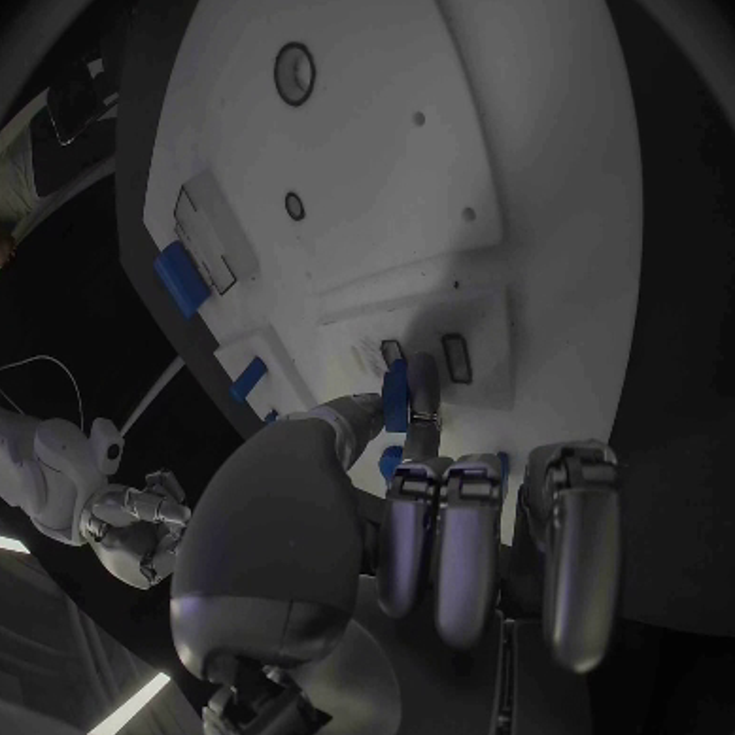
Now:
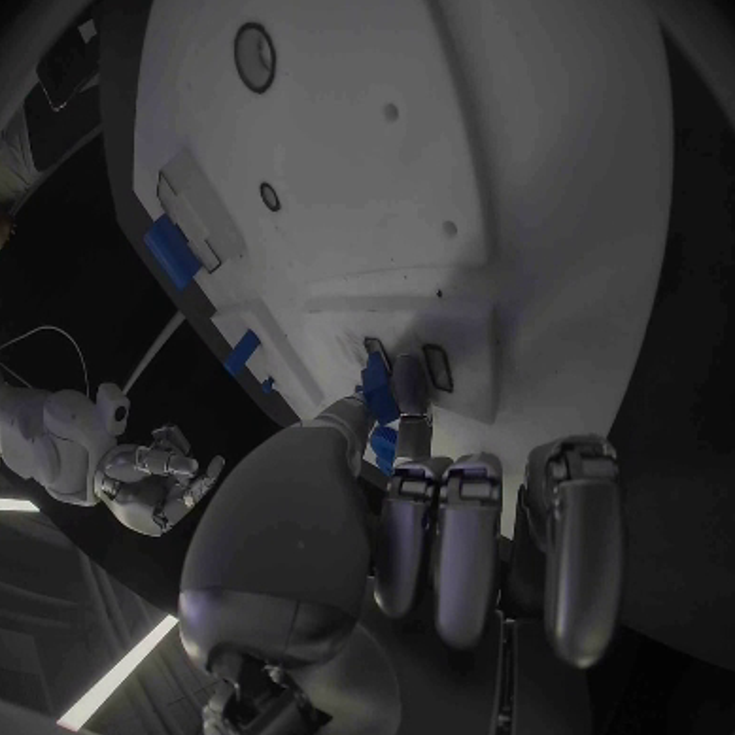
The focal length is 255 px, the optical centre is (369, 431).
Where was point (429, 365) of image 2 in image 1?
[448, 358]
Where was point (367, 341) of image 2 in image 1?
[384, 344]
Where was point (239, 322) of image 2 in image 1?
[244, 350]
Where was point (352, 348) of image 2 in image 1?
[367, 357]
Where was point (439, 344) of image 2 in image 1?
[459, 333]
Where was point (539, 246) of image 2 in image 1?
[543, 225]
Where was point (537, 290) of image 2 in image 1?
[545, 265]
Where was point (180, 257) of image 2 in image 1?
[188, 285]
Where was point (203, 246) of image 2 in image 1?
[217, 264]
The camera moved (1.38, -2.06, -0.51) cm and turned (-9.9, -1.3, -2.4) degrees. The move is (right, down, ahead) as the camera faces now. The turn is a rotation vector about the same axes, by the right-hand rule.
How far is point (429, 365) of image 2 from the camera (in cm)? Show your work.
Same point in image 1: (448, 358)
Lens distortion: too large to triangulate
Depth by eye ≈ 11.2 cm
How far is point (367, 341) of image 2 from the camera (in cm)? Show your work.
Same point in image 1: (384, 344)
Lens distortion: too large to triangulate
Depth by eye ≈ 12.6 cm
